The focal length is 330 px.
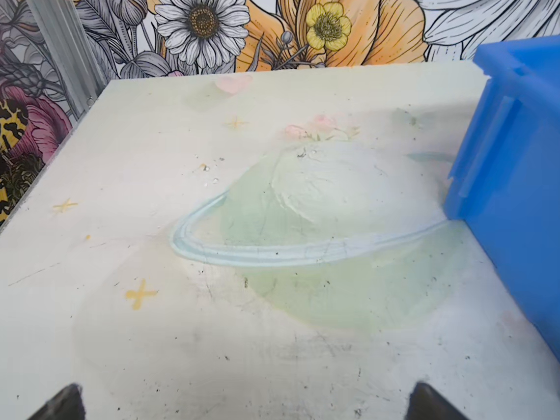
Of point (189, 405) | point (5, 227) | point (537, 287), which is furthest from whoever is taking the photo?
point (5, 227)

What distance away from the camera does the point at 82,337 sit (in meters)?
0.21

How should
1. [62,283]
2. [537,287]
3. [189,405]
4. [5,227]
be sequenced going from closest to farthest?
[189,405], [537,287], [62,283], [5,227]

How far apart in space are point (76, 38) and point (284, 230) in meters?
0.42

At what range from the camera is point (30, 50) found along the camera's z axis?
1.290ft

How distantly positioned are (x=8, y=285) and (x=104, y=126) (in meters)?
0.22

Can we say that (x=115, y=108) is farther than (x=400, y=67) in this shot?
No

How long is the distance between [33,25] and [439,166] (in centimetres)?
50.3

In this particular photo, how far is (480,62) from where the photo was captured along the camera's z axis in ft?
0.74

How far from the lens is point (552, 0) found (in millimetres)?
437

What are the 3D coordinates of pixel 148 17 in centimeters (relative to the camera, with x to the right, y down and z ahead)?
(-18.3, -24.7, 44.4)

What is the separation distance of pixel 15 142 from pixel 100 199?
170 millimetres

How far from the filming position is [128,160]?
13.59 inches

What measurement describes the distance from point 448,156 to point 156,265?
0.925ft

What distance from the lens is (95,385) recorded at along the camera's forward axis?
193 millimetres

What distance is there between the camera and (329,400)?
0.19 metres

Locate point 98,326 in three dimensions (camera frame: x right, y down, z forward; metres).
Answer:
(-0.128, 0.077, 0.219)

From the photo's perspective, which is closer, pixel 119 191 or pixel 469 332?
pixel 469 332

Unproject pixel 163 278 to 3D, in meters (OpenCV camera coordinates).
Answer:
(-0.090, 0.049, 0.245)

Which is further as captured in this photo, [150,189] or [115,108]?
[115,108]

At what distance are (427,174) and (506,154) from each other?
0.309 ft

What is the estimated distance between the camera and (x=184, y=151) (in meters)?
0.35

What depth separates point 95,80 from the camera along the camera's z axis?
19.05 inches
